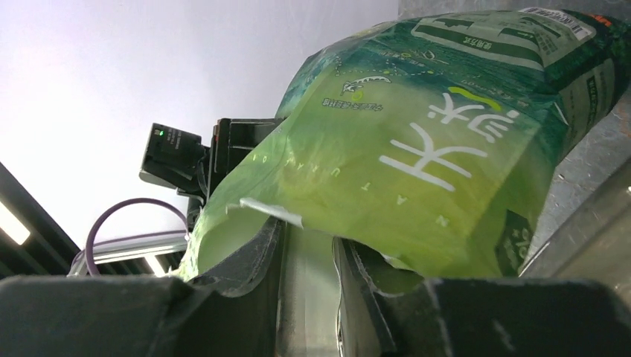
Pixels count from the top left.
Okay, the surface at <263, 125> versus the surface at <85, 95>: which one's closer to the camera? The surface at <263, 125>
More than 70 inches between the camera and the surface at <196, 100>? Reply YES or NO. NO
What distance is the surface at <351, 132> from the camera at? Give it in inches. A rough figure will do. 5 inches
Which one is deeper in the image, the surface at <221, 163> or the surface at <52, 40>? The surface at <52, 40>
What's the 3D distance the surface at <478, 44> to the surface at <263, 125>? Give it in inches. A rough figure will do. 6 inches
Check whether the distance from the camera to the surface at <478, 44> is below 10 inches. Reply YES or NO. YES
